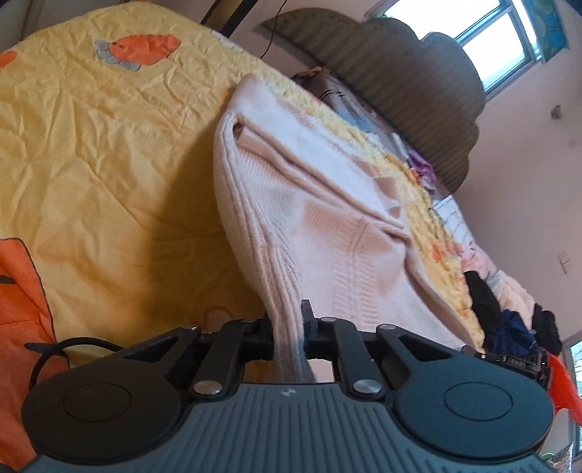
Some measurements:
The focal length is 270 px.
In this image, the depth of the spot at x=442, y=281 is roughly 58.1 centimetres.
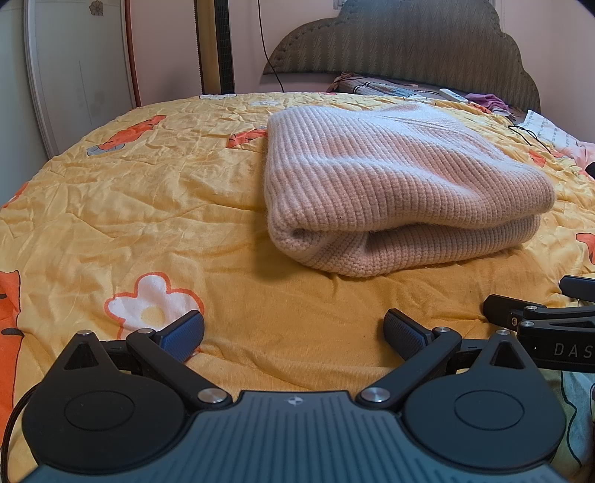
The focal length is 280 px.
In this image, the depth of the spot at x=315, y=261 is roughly 15.8 centimetres.
